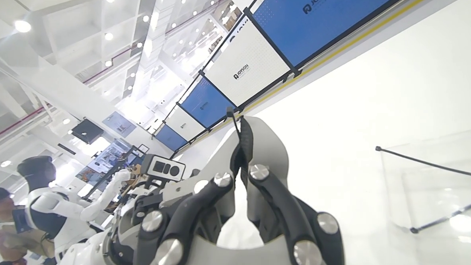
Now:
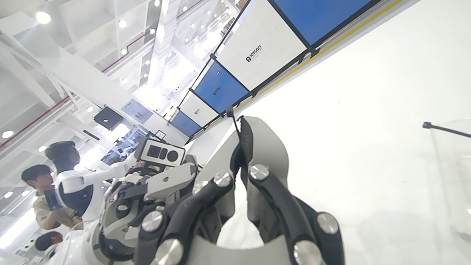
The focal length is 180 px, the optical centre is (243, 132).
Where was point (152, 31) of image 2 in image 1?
[139, 44]
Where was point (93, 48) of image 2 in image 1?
[75, 58]
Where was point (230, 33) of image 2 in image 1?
[219, 51]
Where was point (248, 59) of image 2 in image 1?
[235, 76]
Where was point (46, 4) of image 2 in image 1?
[28, 14]
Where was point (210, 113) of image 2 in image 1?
[196, 127]
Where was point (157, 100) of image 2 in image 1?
[141, 113]
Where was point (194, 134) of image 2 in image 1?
[179, 148]
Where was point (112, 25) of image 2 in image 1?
[98, 37]
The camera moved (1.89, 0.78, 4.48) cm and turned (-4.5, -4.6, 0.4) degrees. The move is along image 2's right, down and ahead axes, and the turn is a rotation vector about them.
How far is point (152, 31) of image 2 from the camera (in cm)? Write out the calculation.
Same point in image 1: (139, 44)
Lens distortion: small
Corrected for the turn = (139, 44) rotated by (4.5, 4.6, -0.4) degrees = (153, 31)
Shift in x = 153 - 152 = 1 px, too small to triangulate
Depth ≈ 671.3 cm
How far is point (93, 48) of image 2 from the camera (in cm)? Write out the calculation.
Same point in image 1: (75, 58)
Lens distortion: small
Corrected for the turn = (75, 58) rotated by (4.5, 4.6, -0.4) degrees = (95, 48)
Shift in x = 95 - 93 = 2 px, too small to triangulate
Depth ≈ 596.6 cm
